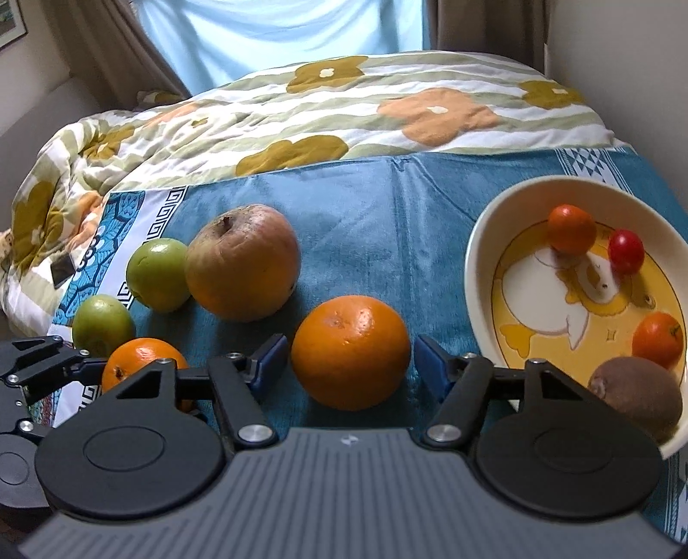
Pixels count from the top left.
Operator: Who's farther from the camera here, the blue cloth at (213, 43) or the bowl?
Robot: The blue cloth.
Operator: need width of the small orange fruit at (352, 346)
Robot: My estimate is 5.4 cm.
